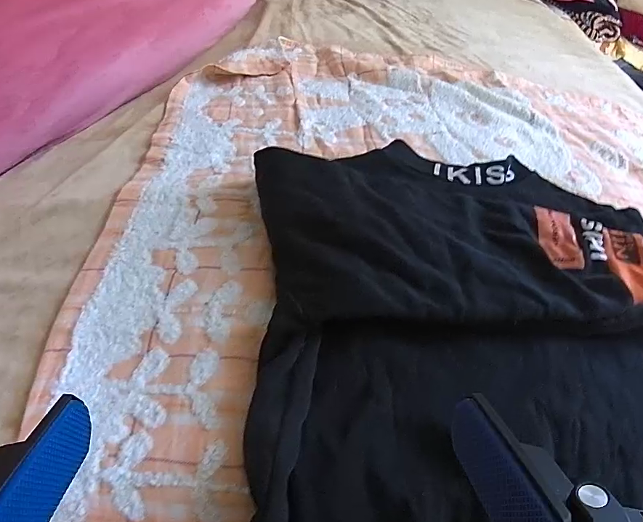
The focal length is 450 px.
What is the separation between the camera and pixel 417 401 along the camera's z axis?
0.825ft

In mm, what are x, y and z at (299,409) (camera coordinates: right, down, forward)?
(-11, 81, 235)

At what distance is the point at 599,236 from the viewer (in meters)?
0.356

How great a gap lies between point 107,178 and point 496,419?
398 millimetres

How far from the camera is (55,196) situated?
363 millimetres

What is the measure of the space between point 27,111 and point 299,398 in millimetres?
405

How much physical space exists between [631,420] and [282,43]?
64.6 cm

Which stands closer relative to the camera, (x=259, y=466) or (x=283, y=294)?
(x=259, y=466)

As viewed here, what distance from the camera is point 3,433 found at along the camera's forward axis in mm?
211

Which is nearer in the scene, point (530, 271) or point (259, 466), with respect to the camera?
point (259, 466)

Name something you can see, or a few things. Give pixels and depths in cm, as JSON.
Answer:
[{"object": "orange-and-white bear blanket", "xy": [182, 266], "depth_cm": 32.2}]

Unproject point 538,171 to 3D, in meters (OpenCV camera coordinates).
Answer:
(0.255, -0.105, 0.474)

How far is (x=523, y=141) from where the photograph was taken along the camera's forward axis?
514mm

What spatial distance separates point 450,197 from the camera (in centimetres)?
37.3

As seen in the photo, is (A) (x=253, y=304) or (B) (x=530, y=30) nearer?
(A) (x=253, y=304)

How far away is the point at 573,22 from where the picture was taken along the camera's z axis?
1.322 meters

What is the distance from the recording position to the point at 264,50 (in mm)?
600

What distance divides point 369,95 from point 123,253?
36.3 centimetres
